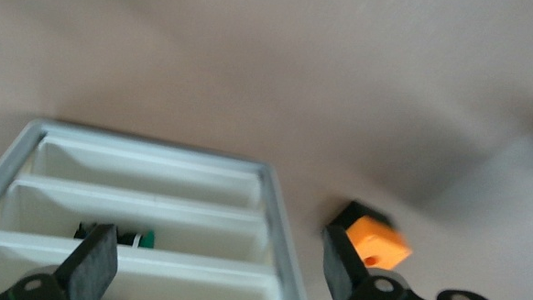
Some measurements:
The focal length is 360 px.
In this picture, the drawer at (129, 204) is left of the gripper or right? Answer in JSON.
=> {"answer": "left"}
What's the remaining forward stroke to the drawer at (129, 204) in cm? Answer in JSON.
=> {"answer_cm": 18.5}
